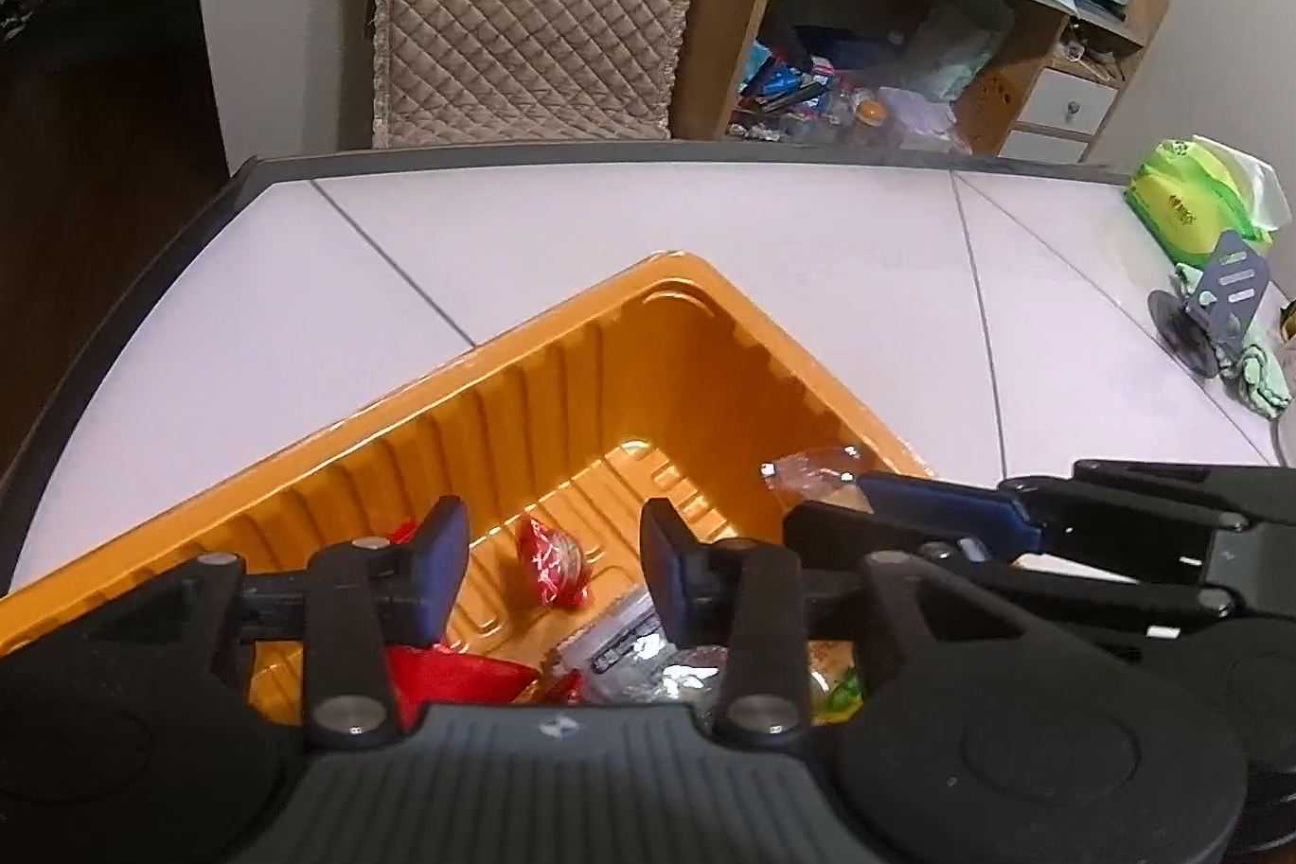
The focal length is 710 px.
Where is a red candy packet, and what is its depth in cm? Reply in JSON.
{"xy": [552, 555], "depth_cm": 22.7}
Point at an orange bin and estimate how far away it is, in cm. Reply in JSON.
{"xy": [657, 384], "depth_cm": 25.6}
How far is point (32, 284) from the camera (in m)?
1.160
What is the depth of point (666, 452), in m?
0.267
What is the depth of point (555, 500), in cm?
25.1
